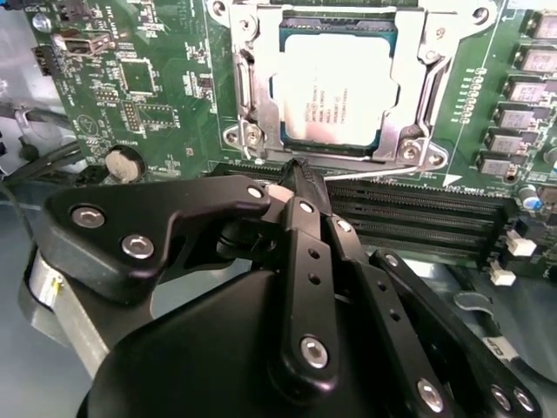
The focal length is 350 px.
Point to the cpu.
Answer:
(335,87)

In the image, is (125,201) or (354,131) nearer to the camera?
(125,201)

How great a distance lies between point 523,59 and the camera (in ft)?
0.386

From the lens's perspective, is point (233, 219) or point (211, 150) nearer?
point (233, 219)

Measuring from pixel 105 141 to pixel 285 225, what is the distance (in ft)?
0.448

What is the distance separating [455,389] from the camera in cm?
8.7

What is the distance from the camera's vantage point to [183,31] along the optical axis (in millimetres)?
145

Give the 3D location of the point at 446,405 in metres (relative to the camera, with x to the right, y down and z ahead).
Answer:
(0.033, 0.039, 0.066)

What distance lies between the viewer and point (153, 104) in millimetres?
171

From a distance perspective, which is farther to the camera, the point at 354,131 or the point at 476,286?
the point at 476,286

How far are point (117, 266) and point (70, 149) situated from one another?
185 millimetres

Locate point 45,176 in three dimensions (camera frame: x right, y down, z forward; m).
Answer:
(-0.167, -0.022, 0.246)

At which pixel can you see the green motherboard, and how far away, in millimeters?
(149,78), 163 millimeters

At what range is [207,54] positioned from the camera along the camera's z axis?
5.85 inches

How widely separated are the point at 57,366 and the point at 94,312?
0.120 metres

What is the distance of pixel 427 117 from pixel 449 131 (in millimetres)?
13

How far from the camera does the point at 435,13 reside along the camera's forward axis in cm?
11.6

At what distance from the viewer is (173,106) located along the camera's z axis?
6.65 inches

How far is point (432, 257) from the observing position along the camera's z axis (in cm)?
18.2
